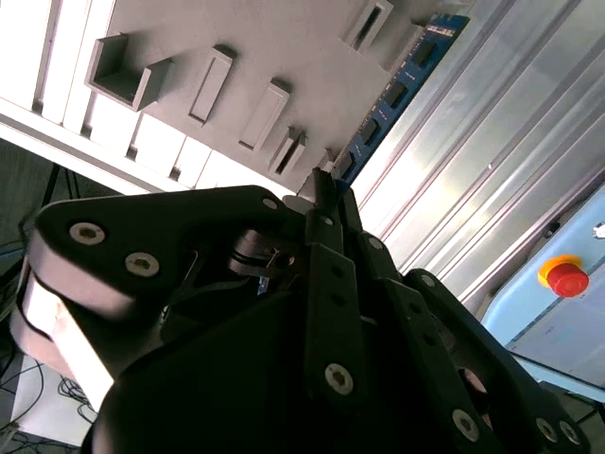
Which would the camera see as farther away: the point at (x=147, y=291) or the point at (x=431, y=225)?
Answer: The point at (x=431, y=225).
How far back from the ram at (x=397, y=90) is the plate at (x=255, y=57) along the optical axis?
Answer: 11.6 cm.
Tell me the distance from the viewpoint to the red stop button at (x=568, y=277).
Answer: 31.4 cm.
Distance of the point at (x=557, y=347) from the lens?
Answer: 38.9 cm.
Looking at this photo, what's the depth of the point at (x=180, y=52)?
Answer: 27.1 cm.
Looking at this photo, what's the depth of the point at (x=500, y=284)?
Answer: 38.2 cm.
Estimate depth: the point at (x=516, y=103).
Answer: 29.2 cm.
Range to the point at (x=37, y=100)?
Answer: 30.0 cm.
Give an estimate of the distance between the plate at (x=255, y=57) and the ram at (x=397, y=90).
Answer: 15.3 cm.
